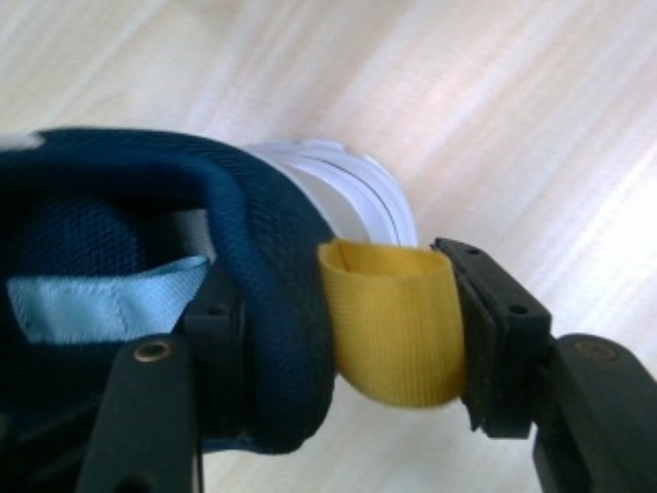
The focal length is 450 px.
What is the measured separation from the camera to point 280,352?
3.04 inches

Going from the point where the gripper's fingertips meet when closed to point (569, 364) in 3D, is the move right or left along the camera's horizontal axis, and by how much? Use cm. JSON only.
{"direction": "right", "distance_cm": 3.3}

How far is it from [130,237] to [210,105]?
3.19 inches

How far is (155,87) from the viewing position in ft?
0.532

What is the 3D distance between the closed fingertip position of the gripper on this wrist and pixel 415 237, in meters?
0.068

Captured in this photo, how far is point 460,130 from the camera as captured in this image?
17.1 cm

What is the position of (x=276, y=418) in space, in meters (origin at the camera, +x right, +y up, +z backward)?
(-0.009, -0.030, -0.077)

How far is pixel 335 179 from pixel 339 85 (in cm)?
3.8

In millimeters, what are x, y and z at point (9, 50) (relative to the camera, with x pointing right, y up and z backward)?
(-118, 72, -157)

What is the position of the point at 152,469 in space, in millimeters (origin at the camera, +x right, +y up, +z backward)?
(-20, -25, -48)

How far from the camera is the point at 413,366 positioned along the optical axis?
0.080m

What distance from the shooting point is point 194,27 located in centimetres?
16.1

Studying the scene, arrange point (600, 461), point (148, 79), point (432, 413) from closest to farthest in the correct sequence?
point (600, 461), point (148, 79), point (432, 413)

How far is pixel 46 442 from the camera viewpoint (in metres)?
0.060

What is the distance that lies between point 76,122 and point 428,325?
0.151 m

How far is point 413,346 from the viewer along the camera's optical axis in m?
0.080

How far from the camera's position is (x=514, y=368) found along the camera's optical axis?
7.6 cm

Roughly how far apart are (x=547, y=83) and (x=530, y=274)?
0.239 feet

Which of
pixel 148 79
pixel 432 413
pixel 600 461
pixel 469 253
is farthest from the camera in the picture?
pixel 432 413

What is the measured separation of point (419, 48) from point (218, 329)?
5.48 inches

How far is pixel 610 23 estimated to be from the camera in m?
0.170

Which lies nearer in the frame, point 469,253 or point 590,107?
point 469,253

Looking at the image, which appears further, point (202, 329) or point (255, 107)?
point (255, 107)

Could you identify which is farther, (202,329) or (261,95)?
(261,95)

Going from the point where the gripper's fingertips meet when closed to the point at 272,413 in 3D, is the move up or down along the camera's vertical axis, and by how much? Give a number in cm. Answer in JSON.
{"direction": "down", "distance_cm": 2.2}

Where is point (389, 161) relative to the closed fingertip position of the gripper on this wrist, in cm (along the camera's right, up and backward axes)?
(1.9, 4.0, -5.7)
